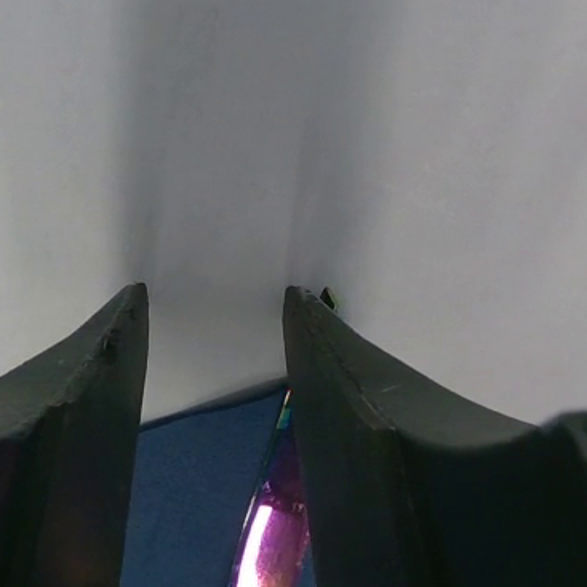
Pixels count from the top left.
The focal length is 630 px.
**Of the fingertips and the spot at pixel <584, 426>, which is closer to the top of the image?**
the fingertips

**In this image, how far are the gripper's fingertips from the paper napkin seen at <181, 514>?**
approx. 0.072m

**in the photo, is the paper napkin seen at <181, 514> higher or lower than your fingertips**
lower

